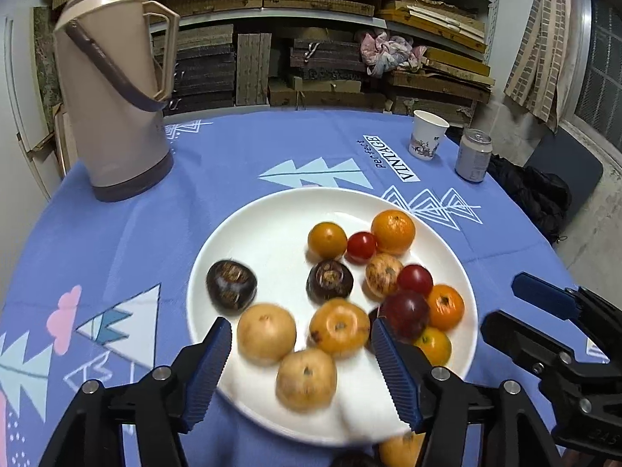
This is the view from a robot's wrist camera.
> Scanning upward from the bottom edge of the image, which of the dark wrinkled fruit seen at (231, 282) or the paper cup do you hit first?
the dark wrinkled fruit
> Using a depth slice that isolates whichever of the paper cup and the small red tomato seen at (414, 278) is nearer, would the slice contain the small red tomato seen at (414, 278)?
yes
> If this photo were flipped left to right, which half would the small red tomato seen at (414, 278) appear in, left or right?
left
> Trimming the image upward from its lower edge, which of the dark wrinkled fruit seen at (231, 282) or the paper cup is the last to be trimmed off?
the paper cup
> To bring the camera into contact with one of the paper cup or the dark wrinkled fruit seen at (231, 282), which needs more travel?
the paper cup
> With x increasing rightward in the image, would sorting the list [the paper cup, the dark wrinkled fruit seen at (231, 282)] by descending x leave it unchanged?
yes
